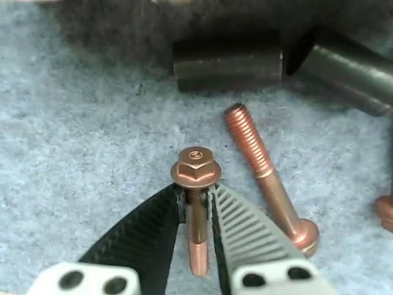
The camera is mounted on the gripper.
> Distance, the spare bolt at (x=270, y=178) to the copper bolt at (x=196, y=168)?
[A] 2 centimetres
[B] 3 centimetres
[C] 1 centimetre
B
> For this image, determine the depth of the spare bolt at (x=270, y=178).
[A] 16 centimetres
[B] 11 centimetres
B
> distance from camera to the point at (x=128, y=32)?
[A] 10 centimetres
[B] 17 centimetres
A
